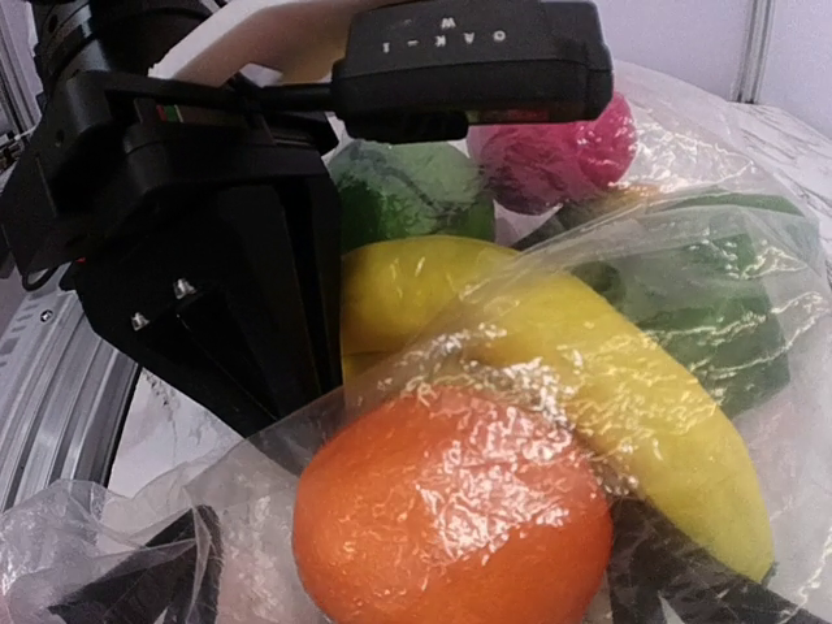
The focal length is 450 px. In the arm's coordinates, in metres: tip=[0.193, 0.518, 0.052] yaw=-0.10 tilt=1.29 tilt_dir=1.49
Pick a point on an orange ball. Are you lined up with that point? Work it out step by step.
Orange ball: pixel (449, 510)
Spot straight below the gripper: (410, 535)
Error right in the picture ≈ 0.009 m
Error up in the picture ≈ -0.001 m
Picture right, in the arm's axes = (cos(yaw), sin(yaw)) = (cos(-0.10), sin(-0.10)) = (0.995, -0.100)
Picture up, in the arm's axes = (-sin(yaw), cos(yaw)) = (0.100, 0.995)
Move = error right × picture right + error up × picture up = 0.009 × (0.995, -0.100) + (-0.001) × (0.100, 0.995) = (0.009, -0.002) m
Goal = tip + move = (0.193, 0.518) + (0.009, -0.002) = (0.202, 0.516) m
Length of the move = √(0.009² + (-0.002)²) = 0.009 m
Lined up (within 0.02 m)? 0.009 < 0.02, so yes
